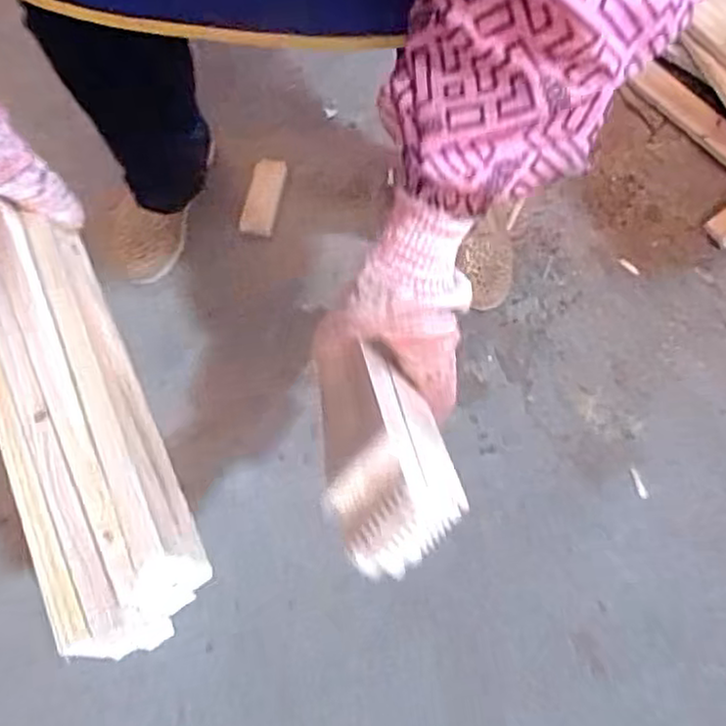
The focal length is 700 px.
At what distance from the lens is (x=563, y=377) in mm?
843

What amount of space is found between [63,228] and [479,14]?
0.281 m

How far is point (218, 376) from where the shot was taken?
0.856 meters

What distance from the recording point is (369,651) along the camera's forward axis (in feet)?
2.451

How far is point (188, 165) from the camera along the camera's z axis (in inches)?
36.24

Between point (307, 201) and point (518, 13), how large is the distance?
0.612 m

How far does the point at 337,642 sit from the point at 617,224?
2.062 ft

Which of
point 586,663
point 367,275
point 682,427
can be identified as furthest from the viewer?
point 682,427

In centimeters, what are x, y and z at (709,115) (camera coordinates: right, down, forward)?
(46.1, -32.6, 92.8)

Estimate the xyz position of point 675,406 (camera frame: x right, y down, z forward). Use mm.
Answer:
(382, 54, 837)

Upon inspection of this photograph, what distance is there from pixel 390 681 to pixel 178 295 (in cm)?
52.0

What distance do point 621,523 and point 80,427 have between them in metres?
0.636

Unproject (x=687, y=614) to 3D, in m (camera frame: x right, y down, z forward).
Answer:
(0.358, 0.278, 0.743)

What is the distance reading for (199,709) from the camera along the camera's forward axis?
737 millimetres

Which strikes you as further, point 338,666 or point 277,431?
point 277,431

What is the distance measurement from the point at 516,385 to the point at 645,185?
13.09 inches

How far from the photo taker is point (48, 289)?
0.406m

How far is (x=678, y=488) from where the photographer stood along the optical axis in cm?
80.2

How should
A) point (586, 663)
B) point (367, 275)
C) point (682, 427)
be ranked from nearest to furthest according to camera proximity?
point (367, 275), point (586, 663), point (682, 427)

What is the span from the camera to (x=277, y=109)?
3.153ft

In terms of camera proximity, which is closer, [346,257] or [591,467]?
[591,467]

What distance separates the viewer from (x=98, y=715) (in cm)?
74.0
